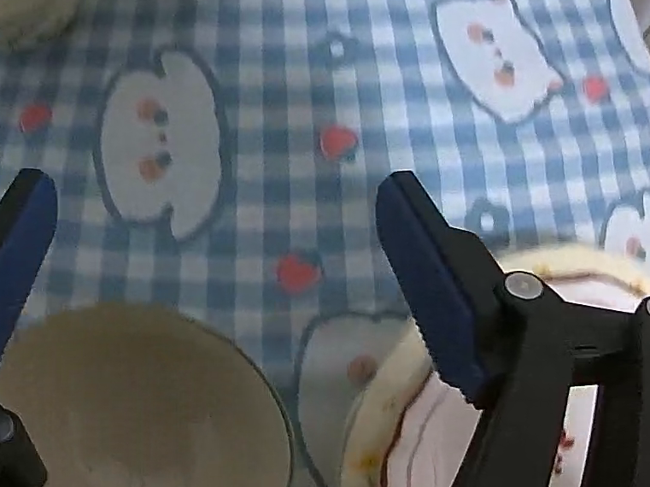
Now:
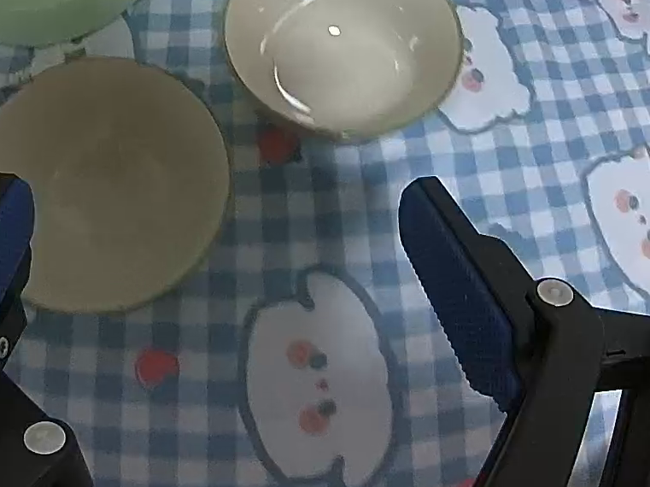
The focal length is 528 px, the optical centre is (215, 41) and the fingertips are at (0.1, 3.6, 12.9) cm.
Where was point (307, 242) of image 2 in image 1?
[167, 26]
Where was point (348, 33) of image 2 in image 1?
out of view
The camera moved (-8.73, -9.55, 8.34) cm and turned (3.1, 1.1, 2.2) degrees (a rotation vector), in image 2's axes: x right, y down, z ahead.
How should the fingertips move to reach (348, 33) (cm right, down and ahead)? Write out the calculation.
Same point in image 1: out of view, so can't triangulate
Estimated depth: about 30.4 cm
Right of the camera = (x - centre x) * depth / focal length = (348 - 215) * 30.4 / 528 = 7.7 cm
Down from the camera = (y - centre y) * depth / focal length = (33 - 41) * 30.4 / 528 = -0.5 cm
Offset = (right, down, depth) - fingertips = (7.7, -0.5, 30.4) - (0.1, 3.6, 12.9) = (7.6, -4.1, 17.5) cm
Between the fingers? no
